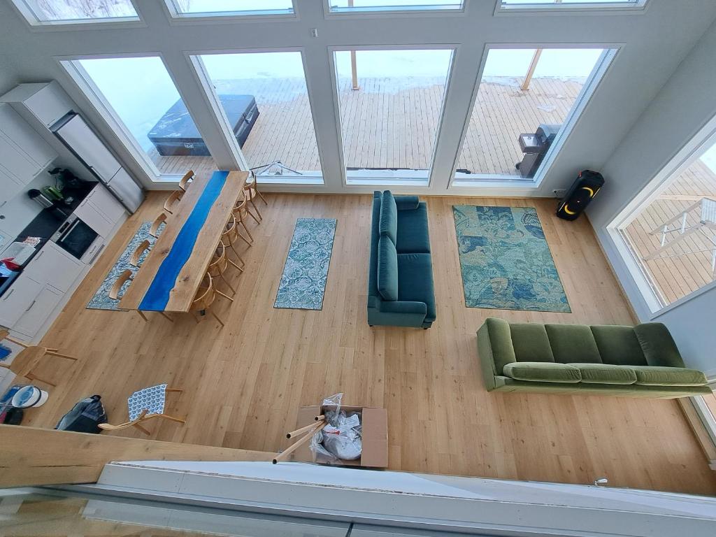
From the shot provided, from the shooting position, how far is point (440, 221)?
464 centimetres

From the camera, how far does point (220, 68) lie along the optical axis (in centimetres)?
383

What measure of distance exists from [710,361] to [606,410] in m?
0.95

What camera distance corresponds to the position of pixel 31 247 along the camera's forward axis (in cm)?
356

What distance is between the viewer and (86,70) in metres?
3.87

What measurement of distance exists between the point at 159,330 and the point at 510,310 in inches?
171

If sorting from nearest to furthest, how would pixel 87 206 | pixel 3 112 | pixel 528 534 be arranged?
pixel 528 534, pixel 3 112, pixel 87 206

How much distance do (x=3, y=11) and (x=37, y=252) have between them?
2.52 m

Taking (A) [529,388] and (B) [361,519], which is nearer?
(B) [361,519]

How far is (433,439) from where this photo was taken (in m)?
2.98

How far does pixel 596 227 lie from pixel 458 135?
2.41 m

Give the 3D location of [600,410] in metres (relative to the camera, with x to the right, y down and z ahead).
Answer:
(2.47, 1.44, 3.12)

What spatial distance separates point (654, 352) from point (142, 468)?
4154 millimetres

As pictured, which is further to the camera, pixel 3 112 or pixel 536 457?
pixel 3 112

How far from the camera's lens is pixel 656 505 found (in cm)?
135

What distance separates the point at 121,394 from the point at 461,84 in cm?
516

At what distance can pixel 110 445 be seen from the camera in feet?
3.68

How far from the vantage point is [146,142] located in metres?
4.77

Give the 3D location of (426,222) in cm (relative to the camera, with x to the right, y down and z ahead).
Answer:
(91, -62, 406)

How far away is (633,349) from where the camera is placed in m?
3.12

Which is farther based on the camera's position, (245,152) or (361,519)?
(245,152)

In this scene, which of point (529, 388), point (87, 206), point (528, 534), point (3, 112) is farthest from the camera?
point (87, 206)

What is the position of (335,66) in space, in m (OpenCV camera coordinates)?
(-0.26, -2.36, 3.57)
